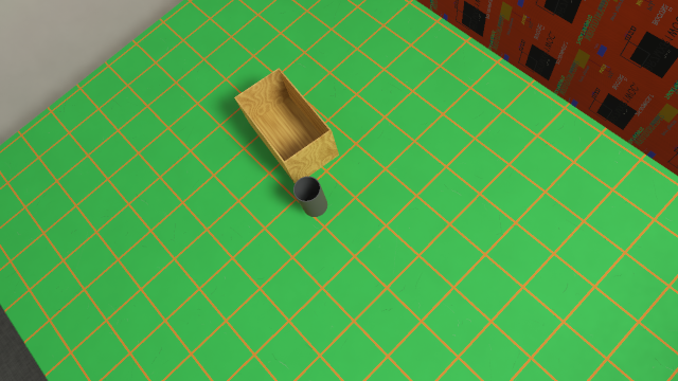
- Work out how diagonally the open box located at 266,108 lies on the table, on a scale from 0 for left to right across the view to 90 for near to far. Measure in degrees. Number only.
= 55
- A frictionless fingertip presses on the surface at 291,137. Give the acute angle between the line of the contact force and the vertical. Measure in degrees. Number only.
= 0
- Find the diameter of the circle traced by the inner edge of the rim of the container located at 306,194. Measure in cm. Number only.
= 3.1
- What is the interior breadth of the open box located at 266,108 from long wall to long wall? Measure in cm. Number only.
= 6.8
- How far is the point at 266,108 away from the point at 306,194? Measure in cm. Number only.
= 14.9
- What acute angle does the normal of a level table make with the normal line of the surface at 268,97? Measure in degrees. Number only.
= 90
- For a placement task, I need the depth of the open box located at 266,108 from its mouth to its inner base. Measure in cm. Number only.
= 6.7
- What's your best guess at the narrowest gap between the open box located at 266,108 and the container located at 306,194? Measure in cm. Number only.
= 2.3
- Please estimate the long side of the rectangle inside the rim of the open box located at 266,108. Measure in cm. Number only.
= 11.9
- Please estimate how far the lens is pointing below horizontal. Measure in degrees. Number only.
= 66
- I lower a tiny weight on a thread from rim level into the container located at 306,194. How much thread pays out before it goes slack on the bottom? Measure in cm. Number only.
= 5.4
